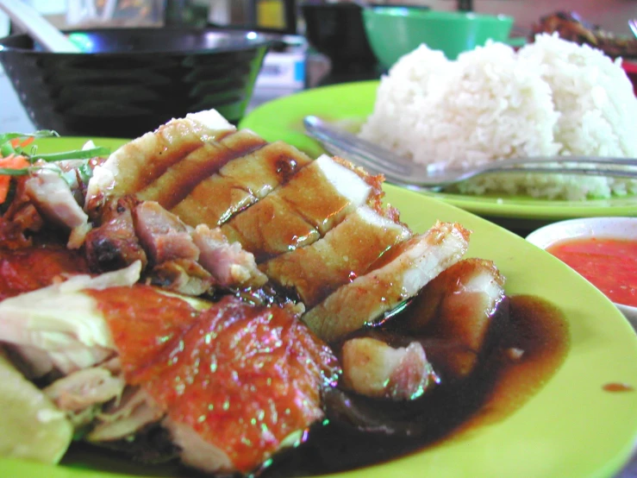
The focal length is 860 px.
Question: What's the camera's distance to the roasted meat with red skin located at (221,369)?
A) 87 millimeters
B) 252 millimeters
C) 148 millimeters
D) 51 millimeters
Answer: B

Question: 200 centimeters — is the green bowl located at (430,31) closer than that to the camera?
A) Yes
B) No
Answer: A

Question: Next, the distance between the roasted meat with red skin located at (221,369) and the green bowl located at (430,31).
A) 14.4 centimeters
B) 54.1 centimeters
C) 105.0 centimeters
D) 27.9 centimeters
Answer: B

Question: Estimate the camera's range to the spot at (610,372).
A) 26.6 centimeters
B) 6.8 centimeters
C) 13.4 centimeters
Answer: A

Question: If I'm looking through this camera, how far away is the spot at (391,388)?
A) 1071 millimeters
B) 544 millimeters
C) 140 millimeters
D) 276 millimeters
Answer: D

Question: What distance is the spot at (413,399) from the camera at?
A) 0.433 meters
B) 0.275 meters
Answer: B

